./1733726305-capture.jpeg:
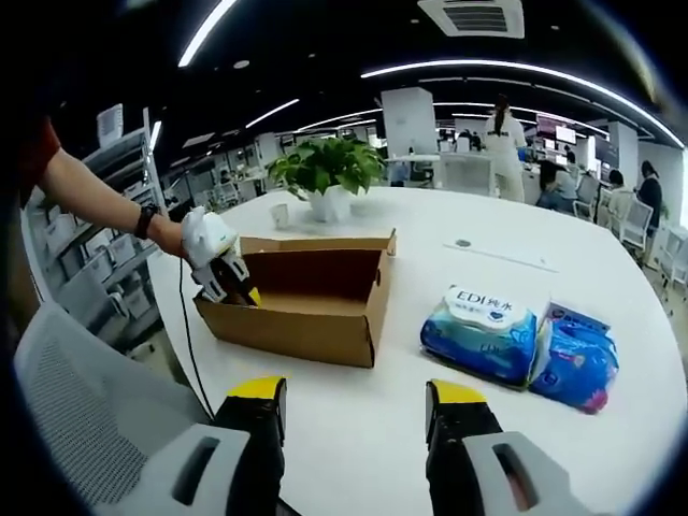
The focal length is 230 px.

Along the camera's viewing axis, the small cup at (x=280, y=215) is 776 millimetres out.
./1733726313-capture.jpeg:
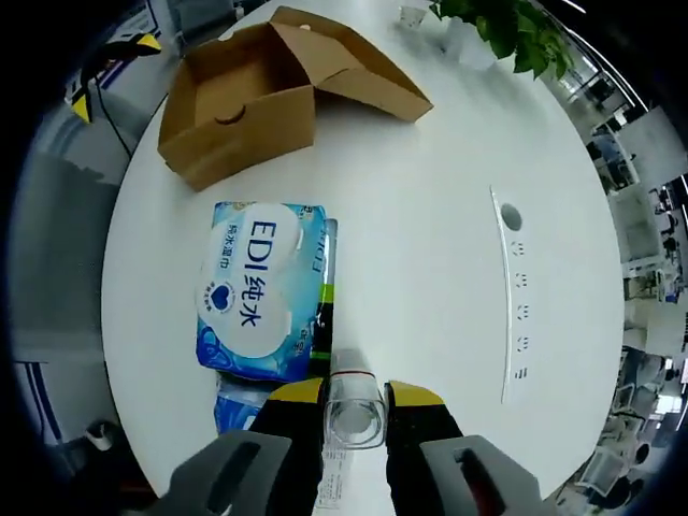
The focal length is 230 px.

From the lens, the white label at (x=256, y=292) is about 140 millimetres away.
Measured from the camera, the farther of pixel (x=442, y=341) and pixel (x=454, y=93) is pixel (x=454, y=93).
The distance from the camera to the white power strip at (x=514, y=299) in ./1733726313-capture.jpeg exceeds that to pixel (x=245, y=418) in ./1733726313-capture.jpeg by 106 millimetres.
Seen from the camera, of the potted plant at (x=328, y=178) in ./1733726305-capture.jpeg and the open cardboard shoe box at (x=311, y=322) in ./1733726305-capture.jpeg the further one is the potted plant.
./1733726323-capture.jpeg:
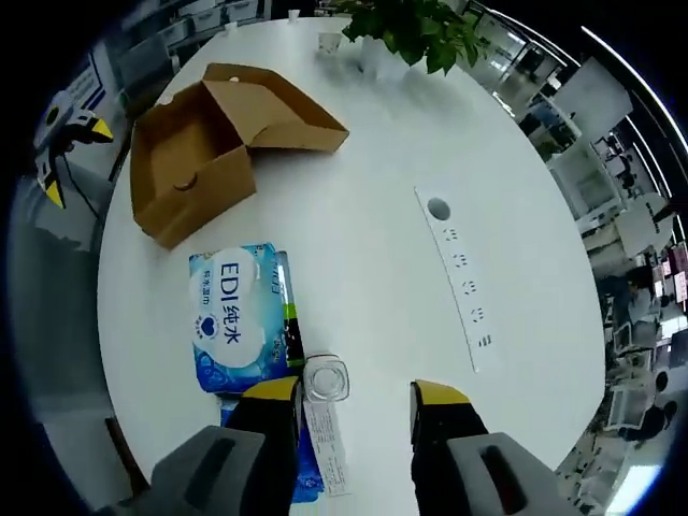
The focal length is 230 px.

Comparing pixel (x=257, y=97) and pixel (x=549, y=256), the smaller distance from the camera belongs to pixel (x=257, y=97).
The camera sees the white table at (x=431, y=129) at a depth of 391 millimetres.
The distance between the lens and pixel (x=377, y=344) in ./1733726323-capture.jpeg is 259 millimetres.
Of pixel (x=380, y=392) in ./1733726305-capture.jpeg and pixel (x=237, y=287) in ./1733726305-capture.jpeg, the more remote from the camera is pixel (x=237, y=287) in ./1733726305-capture.jpeg.
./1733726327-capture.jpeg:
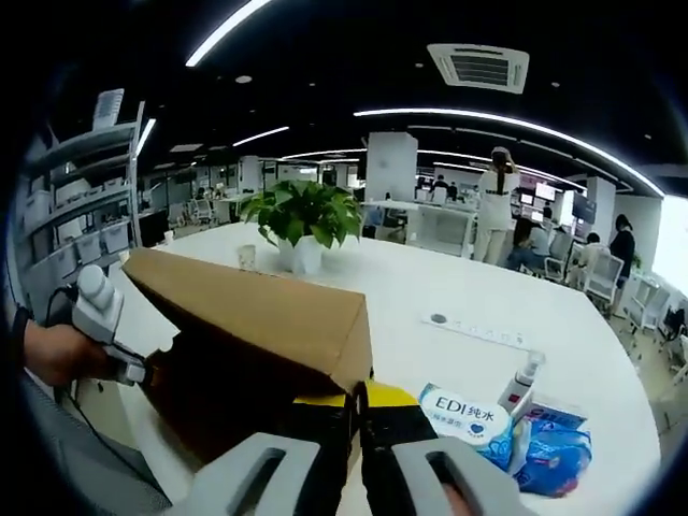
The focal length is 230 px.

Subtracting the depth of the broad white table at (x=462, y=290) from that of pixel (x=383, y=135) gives 3981 millimetres.
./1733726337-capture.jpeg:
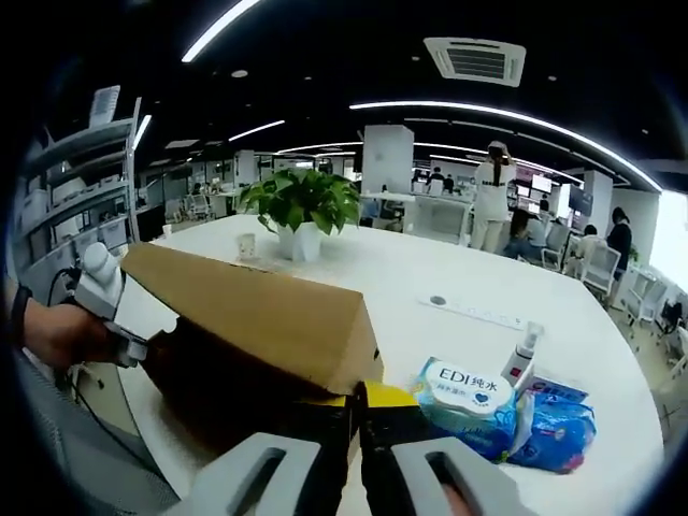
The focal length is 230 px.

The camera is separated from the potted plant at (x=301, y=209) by 583 millimetres.
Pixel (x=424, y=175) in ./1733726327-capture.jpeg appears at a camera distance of 5653 millimetres.
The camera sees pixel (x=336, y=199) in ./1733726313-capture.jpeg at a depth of 225 millimetres.
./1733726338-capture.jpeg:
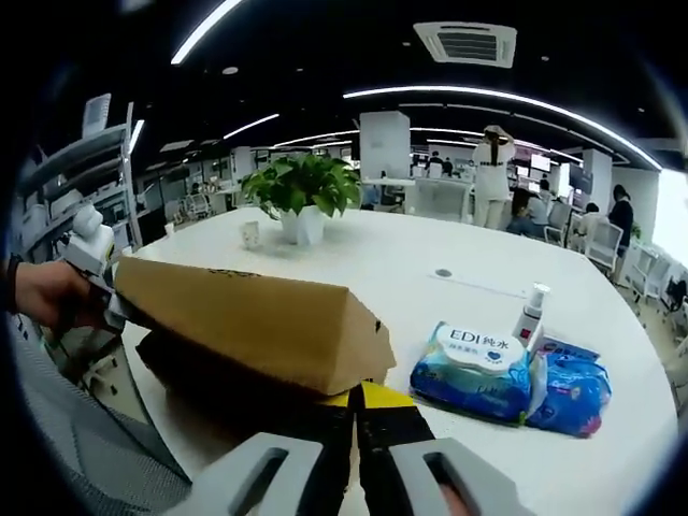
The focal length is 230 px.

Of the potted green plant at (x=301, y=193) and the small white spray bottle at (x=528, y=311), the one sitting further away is the potted green plant.
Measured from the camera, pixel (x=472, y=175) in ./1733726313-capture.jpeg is 253 millimetres away.
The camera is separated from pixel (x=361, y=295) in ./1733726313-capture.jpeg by 215 millimetres.
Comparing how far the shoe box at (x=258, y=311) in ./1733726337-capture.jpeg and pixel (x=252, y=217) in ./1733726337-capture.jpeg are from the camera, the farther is pixel (x=252, y=217) in ./1733726337-capture.jpeg.
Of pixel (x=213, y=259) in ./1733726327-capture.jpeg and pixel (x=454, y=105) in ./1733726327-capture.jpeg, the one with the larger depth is pixel (x=454, y=105) in ./1733726327-capture.jpeg.
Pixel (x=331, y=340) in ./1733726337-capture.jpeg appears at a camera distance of 85 millimetres.
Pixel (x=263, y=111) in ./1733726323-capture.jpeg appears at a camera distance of 259 millimetres.
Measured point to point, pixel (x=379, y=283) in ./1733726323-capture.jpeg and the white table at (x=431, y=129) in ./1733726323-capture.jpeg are 368 millimetres apart.
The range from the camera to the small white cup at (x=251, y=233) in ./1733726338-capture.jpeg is 709 millimetres.
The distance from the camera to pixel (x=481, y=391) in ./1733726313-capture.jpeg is 218 millimetres.
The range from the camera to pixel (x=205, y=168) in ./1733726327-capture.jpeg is 4650 millimetres.
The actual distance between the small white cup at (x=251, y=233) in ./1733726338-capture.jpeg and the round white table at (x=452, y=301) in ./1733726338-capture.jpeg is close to 649 millimetres.
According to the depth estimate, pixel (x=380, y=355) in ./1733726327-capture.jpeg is 392 millimetres from the camera.
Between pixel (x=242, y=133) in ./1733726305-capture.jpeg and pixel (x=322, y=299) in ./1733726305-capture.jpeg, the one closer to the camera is pixel (x=322, y=299) in ./1733726305-capture.jpeg.
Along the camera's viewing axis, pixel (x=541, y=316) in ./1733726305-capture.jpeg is 279 millimetres out.
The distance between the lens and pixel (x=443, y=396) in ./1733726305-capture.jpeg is 85 millimetres.
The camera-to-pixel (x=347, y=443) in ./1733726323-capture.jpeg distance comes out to 220 millimetres.
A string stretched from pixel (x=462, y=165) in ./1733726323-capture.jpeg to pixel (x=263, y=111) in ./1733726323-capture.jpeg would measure 373 millimetres.
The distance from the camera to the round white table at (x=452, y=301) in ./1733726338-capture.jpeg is 417 millimetres.
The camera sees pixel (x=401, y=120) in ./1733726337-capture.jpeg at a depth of 4468 millimetres.
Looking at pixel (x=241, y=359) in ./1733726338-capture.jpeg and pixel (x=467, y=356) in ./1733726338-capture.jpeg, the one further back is pixel (x=467, y=356) in ./1733726338-capture.jpeg.
